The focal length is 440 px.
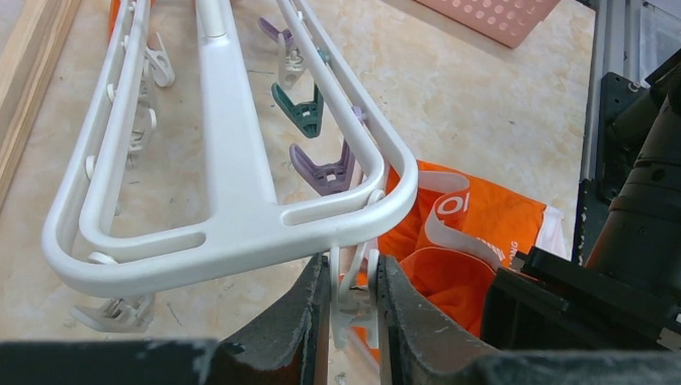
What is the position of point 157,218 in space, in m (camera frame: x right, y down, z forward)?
(-0.132, 0.019, 0.319)

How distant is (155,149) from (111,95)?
12.1 cm

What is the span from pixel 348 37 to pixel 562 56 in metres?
0.278

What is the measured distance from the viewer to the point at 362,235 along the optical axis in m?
0.145

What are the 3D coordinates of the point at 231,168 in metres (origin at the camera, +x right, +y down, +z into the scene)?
(-0.042, -0.009, 0.172)

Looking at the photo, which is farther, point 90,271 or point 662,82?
point 662,82

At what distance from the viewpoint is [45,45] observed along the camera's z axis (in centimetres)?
35.0

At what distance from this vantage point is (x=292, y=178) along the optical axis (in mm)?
361

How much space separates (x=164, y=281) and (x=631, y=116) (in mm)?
493

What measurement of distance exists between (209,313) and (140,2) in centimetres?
23.9

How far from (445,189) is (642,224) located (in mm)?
151

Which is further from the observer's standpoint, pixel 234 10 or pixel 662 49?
pixel 662 49

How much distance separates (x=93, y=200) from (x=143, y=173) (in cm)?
18.2

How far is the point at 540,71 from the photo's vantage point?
1.676ft

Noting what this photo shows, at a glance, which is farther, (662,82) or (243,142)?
(662,82)

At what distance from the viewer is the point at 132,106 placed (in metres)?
0.226

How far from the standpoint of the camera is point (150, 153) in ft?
1.125

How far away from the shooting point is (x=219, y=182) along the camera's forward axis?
165 millimetres

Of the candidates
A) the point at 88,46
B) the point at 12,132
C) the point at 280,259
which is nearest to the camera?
the point at 280,259

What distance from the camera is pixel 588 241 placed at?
40.3 centimetres

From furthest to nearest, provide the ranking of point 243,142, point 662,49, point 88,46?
point 662,49 > point 88,46 > point 243,142

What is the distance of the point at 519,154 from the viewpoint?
1.438 ft

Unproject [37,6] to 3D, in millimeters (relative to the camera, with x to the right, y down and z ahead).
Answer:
(-229, -141, 341)
